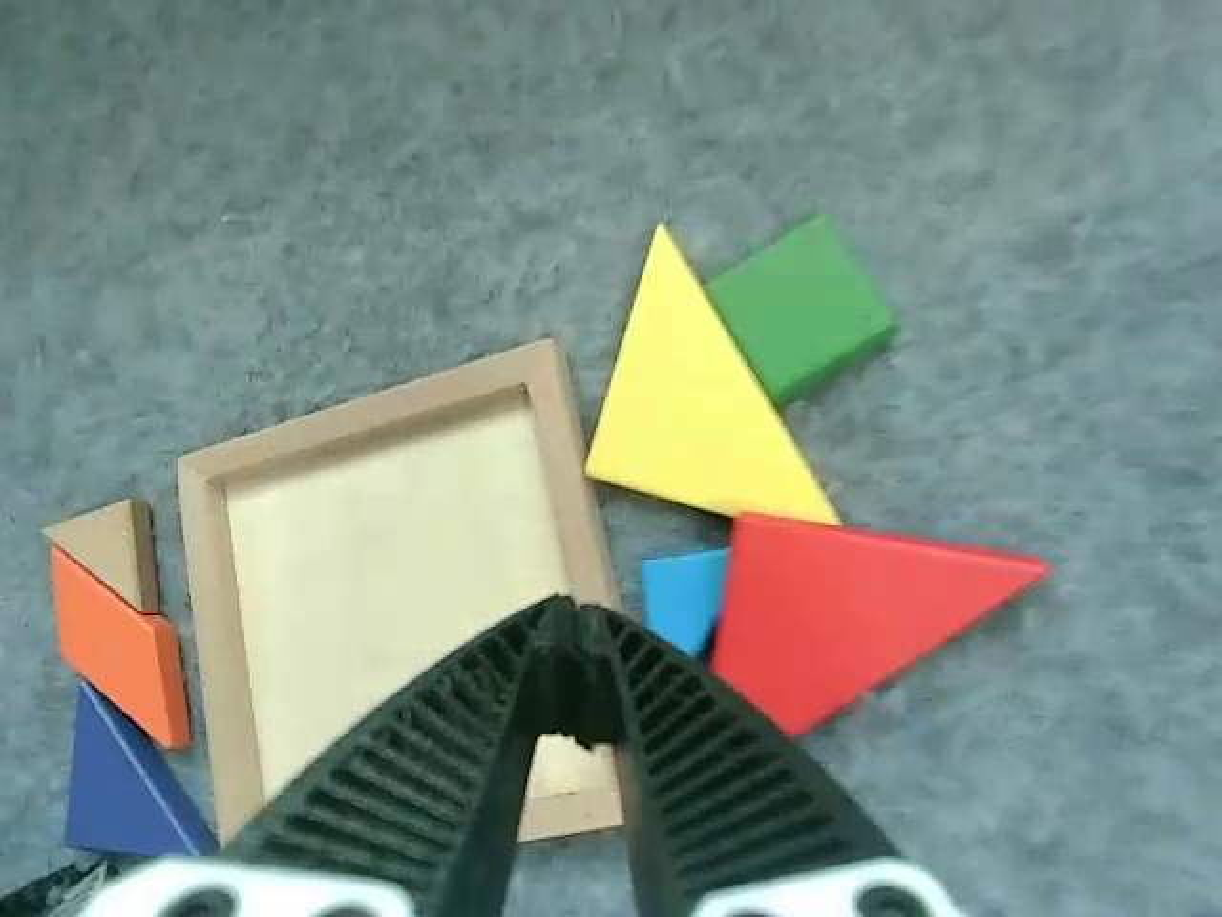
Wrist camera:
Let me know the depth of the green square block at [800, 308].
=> 0.208 m
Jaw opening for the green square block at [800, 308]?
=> 0.034 m
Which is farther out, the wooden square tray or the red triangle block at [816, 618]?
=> the wooden square tray
